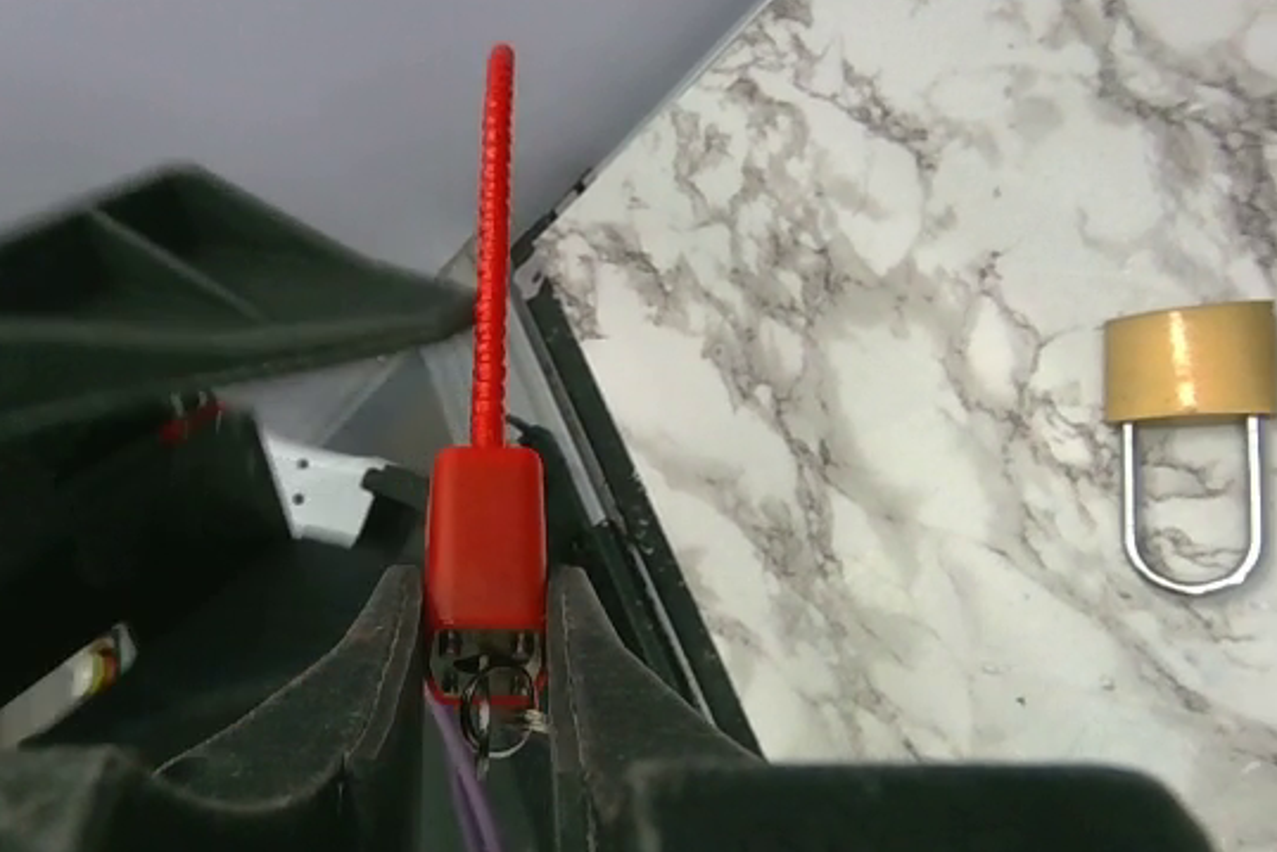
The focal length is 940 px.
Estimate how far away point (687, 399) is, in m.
0.546
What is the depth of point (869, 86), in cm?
51.5
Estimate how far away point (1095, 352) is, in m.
0.399
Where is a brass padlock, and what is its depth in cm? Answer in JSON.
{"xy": [1180, 364], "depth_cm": 36.1}
